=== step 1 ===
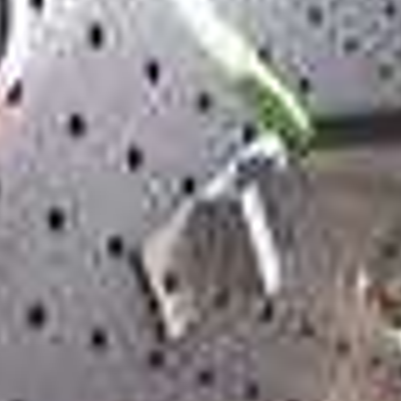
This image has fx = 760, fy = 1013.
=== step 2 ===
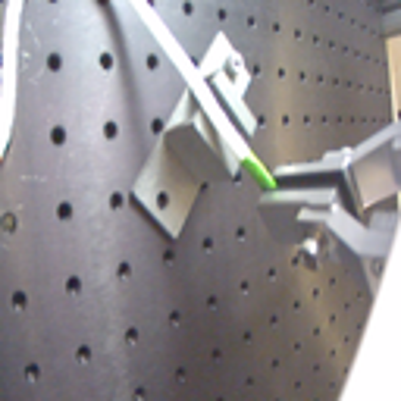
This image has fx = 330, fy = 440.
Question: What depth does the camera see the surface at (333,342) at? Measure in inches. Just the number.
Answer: 10.3

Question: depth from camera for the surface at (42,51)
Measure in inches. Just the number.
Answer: 5.0

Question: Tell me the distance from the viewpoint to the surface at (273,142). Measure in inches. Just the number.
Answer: 8.4

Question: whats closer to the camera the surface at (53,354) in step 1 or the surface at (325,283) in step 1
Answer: surface at (53,354) in step 1

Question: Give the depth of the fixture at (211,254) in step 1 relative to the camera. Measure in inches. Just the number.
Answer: 11.1

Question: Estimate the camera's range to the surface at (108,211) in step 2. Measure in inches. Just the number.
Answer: 5.8

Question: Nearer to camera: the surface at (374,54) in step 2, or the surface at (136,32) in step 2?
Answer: surface at (136,32) in step 2

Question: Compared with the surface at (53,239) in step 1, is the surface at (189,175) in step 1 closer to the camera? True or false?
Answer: false

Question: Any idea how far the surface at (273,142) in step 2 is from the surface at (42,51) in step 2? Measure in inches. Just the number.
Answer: 5.8

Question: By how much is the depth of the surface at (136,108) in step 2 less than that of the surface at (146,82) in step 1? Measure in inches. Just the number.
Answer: 4.5

